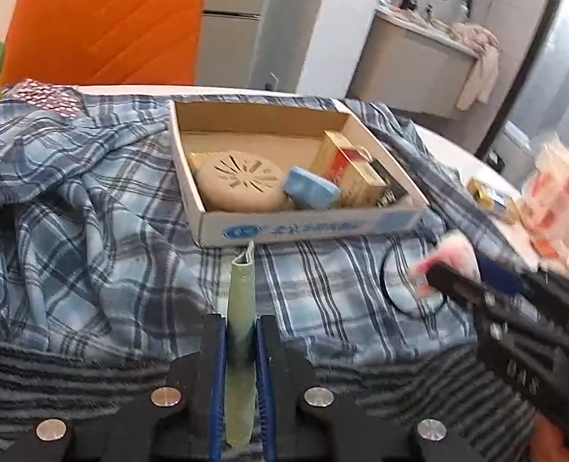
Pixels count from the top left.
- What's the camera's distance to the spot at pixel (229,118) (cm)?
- 41.9 cm
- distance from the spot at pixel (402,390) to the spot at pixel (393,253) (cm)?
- 15.3 cm
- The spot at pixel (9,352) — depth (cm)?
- 15.2 cm
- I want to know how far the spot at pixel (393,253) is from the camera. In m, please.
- 0.358 m
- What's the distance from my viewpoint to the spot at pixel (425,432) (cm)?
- 6.7 cm
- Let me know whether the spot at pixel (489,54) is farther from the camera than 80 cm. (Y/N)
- Y
